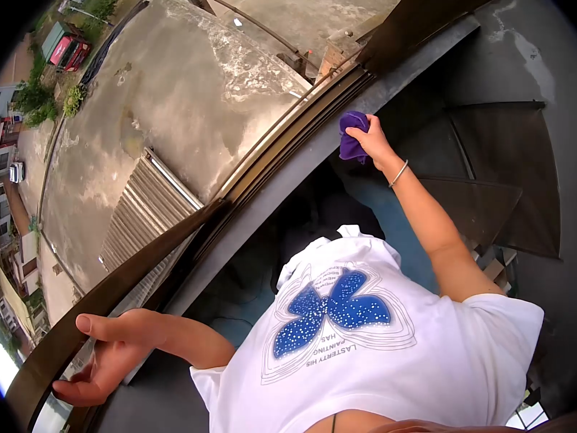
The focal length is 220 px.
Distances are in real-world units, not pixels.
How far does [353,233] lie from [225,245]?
394 millimetres

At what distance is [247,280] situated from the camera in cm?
137.1

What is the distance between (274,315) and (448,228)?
31.6 cm

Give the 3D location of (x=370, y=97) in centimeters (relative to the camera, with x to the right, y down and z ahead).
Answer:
(22.8, -34.6, 54.4)

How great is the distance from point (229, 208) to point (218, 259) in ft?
0.584

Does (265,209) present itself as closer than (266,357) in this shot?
No

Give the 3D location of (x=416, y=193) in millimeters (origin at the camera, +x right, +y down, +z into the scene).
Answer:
(226, -45, 348)

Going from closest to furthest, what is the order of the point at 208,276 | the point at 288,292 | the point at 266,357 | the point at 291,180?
the point at 266,357 < the point at 288,292 < the point at 291,180 < the point at 208,276

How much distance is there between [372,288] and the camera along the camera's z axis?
240mm

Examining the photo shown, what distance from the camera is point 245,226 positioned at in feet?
2.138

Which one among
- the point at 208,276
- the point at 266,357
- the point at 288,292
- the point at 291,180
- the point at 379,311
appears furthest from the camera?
the point at 208,276

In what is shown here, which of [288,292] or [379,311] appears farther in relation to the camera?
[288,292]

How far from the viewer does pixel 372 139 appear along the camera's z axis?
1.306 feet

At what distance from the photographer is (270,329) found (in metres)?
0.266

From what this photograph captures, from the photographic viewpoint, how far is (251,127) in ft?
14.278

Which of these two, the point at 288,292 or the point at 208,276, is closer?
the point at 288,292

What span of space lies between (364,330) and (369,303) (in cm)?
3.8

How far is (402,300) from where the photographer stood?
0.206 meters

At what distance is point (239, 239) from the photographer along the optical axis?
2.176ft

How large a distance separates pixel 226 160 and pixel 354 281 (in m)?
4.610

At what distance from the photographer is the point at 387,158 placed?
1.250ft

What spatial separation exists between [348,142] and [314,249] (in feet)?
0.781

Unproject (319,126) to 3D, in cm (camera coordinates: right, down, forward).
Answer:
(8.1, -24.3, 56.6)
